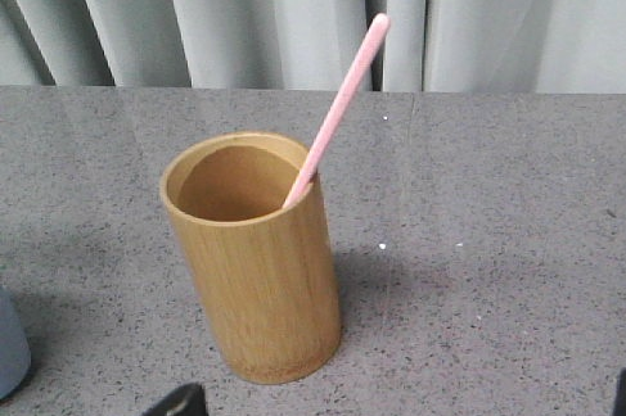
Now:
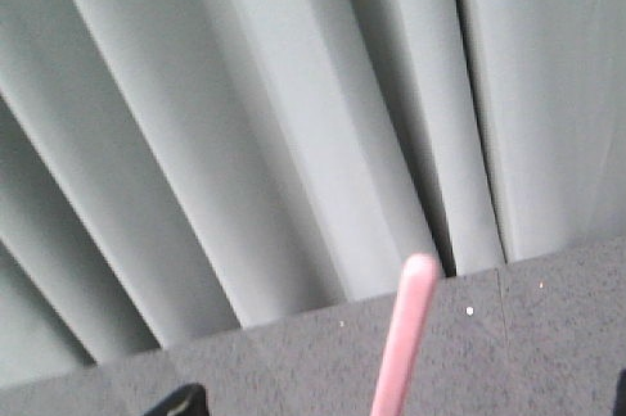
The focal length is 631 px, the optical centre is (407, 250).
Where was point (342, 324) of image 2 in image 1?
[282, 103]
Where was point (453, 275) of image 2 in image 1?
[378, 90]
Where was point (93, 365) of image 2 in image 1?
[53, 85]
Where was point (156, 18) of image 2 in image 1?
out of view
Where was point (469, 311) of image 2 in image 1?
[385, 118]
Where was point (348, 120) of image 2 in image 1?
out of view
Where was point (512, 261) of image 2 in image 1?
[427, 91]
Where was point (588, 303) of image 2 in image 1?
[472, 131]
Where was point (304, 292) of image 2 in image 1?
[251, 72]
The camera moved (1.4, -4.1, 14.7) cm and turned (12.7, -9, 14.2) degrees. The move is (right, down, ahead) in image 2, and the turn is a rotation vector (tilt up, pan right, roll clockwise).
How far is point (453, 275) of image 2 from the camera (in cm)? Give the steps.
Same point in image 1: (378, 90)
Lens distortion: small
With the camera's turn undone = (378, 90) rotated by (-12.7, 9, -14.2) degrees = (456, 231)
Disparity in y = 231 - 275 = -44 px
Pixels from centre = 231 - 250 = -19 px
Depth = (focal length * move down - pixels from centre * move ahead) / disparity = (631 * (-4.1) - (-19) * 14.7) / (-44) = (-2587.1 - (-279.3)) / (-44) = -2307.8 / (-44) = 52.5 cm
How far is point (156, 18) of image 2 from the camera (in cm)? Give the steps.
Same point in image 1: out of view, so can't triangulate
Depth ~ 44.0 cm
